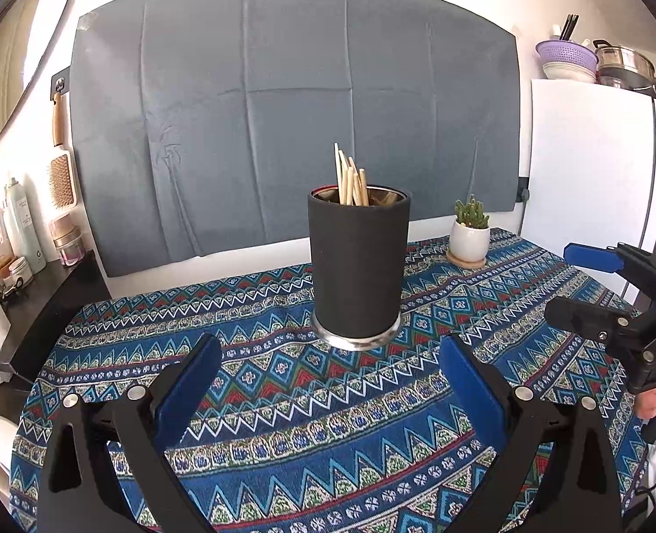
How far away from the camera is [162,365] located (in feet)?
0.867

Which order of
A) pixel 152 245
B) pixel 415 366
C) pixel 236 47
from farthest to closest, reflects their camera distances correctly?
1. pixel 152 245
2. pixel 236 47
3. pixel 415 366

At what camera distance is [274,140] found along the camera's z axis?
1.494ft

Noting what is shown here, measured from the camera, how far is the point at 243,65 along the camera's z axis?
37.2 centimetres

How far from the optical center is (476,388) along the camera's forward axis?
0.249 feet

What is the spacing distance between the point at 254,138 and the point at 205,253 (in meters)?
0.246

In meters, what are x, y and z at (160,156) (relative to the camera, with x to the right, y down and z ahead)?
(-0.308, -0.200, 0.400)

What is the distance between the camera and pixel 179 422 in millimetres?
66

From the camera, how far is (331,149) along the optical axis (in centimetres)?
49.7

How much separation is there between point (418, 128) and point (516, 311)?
1.422 feet

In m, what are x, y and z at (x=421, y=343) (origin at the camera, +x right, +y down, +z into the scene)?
(0.108, 0.091, 0.295)

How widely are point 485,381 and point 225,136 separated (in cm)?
50.3

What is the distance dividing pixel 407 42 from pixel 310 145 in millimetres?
338

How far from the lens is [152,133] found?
375mm

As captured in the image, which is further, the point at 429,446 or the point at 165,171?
the point at 165,171

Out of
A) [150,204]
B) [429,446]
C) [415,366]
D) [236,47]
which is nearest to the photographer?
[429,446]

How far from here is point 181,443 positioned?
18.2 centimetres

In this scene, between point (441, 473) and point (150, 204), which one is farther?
point (150, 204)

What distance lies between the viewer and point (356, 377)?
0.258m

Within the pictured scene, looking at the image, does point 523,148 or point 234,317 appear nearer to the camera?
point 234,317

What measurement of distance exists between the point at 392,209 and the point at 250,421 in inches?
9.23

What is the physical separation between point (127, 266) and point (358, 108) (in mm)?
582

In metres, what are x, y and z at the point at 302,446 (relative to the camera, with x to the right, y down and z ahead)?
(-0.022, 0.152, 0.192)
